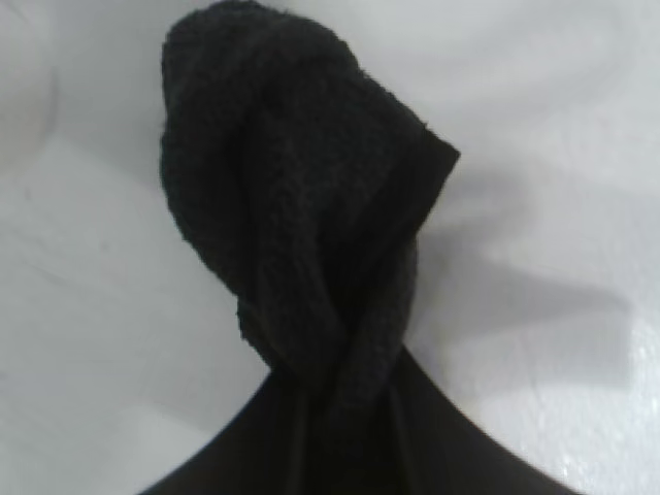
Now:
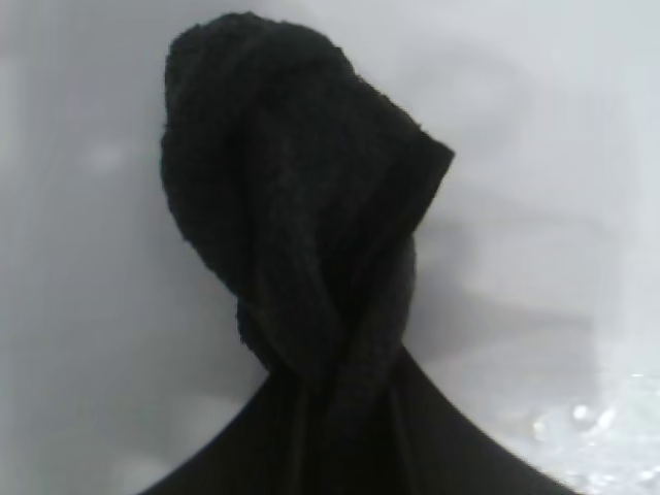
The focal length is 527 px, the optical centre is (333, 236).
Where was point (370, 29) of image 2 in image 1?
out of view
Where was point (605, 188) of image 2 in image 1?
out of view
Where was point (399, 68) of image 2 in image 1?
out of view
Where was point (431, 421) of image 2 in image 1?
on the gripper
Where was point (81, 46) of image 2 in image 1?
out of view
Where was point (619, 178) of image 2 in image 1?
out of view
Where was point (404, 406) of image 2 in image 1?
on the gripper
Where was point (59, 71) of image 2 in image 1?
out of view
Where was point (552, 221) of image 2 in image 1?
out of view
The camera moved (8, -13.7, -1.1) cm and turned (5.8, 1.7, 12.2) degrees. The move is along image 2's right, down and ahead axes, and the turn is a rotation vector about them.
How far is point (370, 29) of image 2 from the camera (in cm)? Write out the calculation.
Same point in image 1: out of view, so can't triangulate
Depth by eye ≈ 13.5 cm
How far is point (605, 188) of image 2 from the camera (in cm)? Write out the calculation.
Same point in image 1: out of view, so can't triangulate
Depth by eye ≈ 12.9 cm
